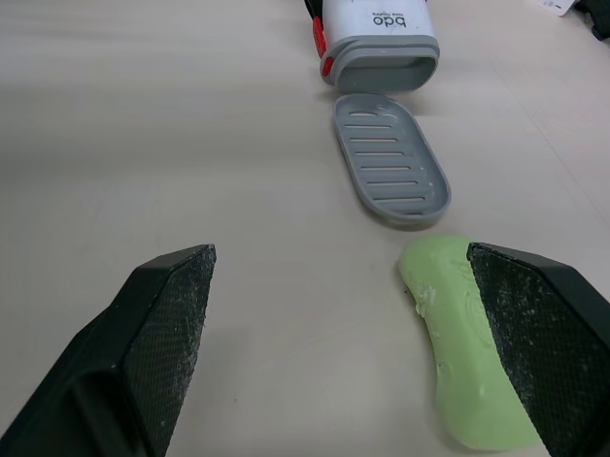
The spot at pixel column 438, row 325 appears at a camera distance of 149 mm.
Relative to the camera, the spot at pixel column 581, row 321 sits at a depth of 61 mm.
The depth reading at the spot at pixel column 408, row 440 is 134 mm.
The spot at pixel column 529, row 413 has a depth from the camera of 75 mm.
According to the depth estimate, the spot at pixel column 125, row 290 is 70 mm from the camera.
